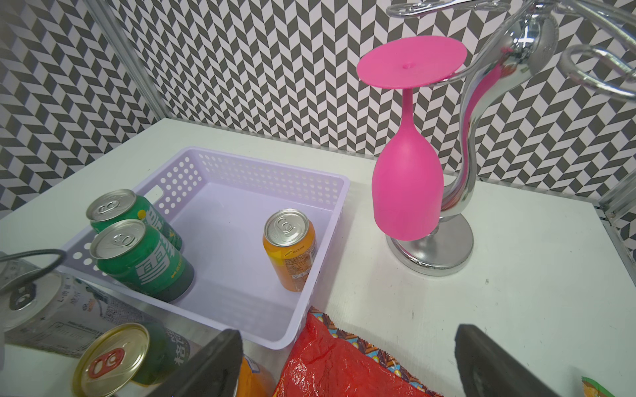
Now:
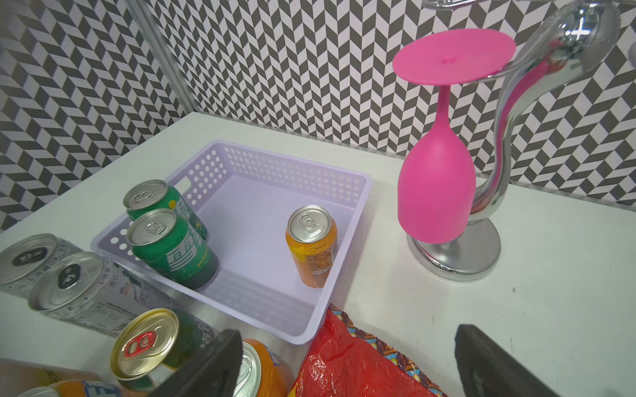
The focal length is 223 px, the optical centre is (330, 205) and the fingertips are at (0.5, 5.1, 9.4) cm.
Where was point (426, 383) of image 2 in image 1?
[407, 377]
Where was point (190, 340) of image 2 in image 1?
[163, 354]
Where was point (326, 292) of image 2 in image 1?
[305, 295]
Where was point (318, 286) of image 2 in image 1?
[299, 290]
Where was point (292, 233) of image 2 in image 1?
[269, 238]
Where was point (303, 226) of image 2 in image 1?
[280, 230]
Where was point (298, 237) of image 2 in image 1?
[275, 241]
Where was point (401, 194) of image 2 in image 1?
[375, 194]
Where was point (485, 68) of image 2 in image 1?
[440, 73]
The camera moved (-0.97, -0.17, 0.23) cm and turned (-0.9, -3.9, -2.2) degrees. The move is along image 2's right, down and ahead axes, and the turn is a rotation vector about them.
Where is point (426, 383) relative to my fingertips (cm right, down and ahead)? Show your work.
Match in image 1: (407, 377)
Lens distortion: small
Without the rotation = (407, 377) rotated by (0.9, 3.9, 2.2) degrees = (417, 379)
Parallax in x = 417 - 426 = -9 px, too small to triangulate
Depth: about 24.1 cm
Right of the camera: about 10.4 cm
Down from the camera: about 18.0 cm
From the fingertips = (right, down, depth) - fingertips = (10.4, 18.0, 24.1) - (0.5, 5.1, 9.4) = (9.9, 12.9, 14.7) cm
Would closing now pinch that exact spot? no
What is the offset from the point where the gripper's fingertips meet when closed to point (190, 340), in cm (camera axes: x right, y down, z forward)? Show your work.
Match in image 1: (163, 354)
Lens distortion: small
Without the rotation = (163, 354) rotated by (0.9, 3.9, 2.2) degrees = (182, 336)
Parallax in x = 182 - 190 = -8 px, too small to triangulate
Depth: about 21.2 cm
Right of the camera: about -13.4 cm
Down from the camera: about 12.0 cm
From the fingertips = (right, down, depth) - fingertips = (-13.4, 12.0, 21.2) - (0.5, 5.1, 9.4) = (-13.9, 6.9, 11.8) cm
Would closing now pinch that exact spot? no
